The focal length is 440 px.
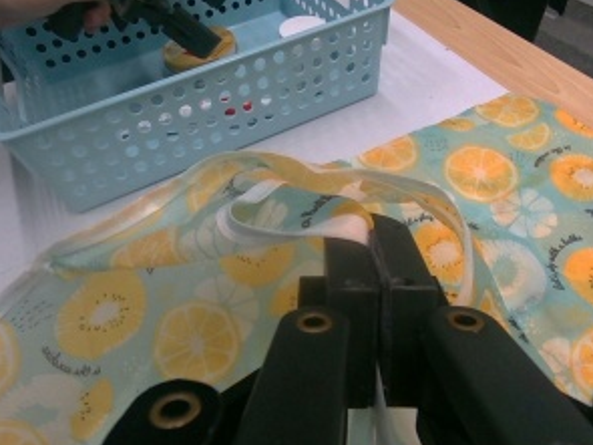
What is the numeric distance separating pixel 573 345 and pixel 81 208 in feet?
1.09

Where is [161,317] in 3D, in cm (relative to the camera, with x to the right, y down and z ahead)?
(-7.8, 5.5, 25.9)

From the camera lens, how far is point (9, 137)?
0.27 meters

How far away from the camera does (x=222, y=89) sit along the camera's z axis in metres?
0.31

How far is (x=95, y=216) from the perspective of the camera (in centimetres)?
33.3

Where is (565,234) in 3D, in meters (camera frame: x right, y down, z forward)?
(0.171, 0.008, 0.266)

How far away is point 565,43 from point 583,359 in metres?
1.64

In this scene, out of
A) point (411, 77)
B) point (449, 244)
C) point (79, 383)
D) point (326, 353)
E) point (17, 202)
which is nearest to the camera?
point (326, 353)

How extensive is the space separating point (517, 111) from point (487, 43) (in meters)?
0.15

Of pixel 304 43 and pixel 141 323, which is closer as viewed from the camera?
pixel 141 323

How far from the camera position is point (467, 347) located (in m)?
0.06

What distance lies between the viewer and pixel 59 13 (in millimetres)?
345

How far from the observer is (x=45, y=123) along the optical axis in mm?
270

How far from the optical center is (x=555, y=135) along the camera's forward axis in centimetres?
31.4

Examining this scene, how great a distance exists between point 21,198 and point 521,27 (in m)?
1.30

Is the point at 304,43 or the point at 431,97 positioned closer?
the point at 304,43

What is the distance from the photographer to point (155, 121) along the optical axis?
0.30 m

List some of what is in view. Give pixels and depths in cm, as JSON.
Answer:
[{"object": "fruit-print bag", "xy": [591, 236], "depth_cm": 26.1}]
